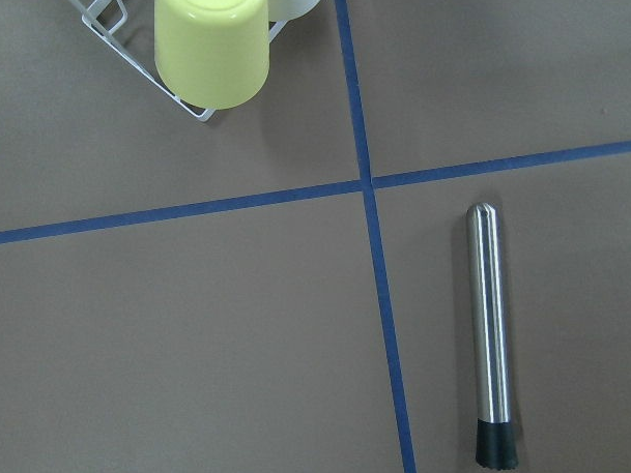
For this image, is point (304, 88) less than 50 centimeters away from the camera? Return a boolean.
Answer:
True
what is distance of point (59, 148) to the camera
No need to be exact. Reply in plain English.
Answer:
Roughly 41 centimeters.
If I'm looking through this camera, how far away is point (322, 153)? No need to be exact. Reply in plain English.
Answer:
That's 41 centimeters.
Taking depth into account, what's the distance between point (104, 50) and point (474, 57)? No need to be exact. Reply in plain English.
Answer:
About 31 centimeters apart.
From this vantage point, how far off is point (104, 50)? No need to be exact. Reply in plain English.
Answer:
Maybe 41 centimeters.
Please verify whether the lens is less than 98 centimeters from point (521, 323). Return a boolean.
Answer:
True
